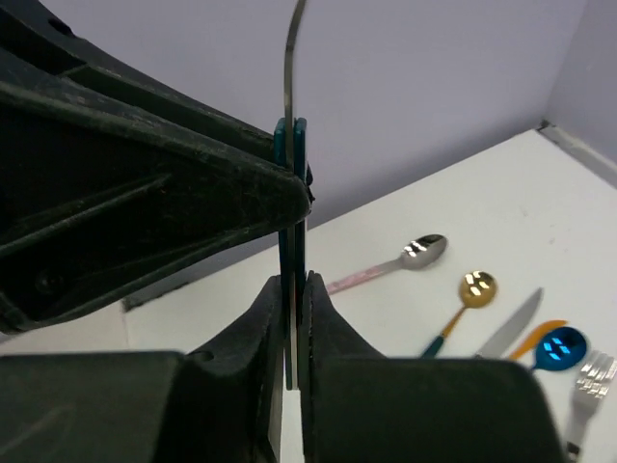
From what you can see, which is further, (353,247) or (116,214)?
(353,247)

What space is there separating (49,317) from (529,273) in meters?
0.503

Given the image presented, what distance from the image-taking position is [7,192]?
9.2 cm

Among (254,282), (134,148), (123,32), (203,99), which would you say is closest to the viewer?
(134,148)

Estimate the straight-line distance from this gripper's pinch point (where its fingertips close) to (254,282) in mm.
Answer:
382

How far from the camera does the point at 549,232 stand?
499 millimetres

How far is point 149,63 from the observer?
13.88 inches

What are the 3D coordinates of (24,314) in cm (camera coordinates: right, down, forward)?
(-7.4, 2.1, 9.8)

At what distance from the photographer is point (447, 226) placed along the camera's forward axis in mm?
530

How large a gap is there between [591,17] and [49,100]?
66.7 cm

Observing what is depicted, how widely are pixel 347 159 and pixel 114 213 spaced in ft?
1.532

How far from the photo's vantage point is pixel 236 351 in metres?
0.077

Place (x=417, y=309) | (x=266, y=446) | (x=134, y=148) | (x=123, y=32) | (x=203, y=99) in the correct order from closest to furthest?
(x=266, y=446), (x=134, y=148), (x=123, y=32), (x=203, y=99), (x=417, y=309)

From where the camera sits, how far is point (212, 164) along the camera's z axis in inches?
3.76

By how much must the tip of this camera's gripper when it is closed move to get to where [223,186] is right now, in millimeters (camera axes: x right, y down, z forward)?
(-18, -32, -50)

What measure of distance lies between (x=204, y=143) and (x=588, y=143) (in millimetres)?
686

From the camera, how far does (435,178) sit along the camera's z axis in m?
0.585

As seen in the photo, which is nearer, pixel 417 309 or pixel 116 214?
pixel 116 214

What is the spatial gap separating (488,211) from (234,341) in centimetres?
52.7

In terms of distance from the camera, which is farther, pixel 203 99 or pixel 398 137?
pixel 398 137

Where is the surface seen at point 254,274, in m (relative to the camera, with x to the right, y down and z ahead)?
(-0.077, 0.056, 0.529)

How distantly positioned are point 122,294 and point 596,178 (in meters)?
0.644

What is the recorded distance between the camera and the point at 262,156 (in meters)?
0.116

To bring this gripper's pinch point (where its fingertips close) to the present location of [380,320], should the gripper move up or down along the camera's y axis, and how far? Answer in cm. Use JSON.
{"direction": "down", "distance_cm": 8.6}

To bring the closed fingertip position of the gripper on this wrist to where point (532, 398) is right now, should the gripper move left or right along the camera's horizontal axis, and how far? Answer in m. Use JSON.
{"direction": "right", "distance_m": 0.024}

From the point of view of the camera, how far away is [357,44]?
42.1 centimetres

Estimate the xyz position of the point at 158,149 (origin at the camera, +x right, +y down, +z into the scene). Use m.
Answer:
(-0.037, -0.021, 0.092)
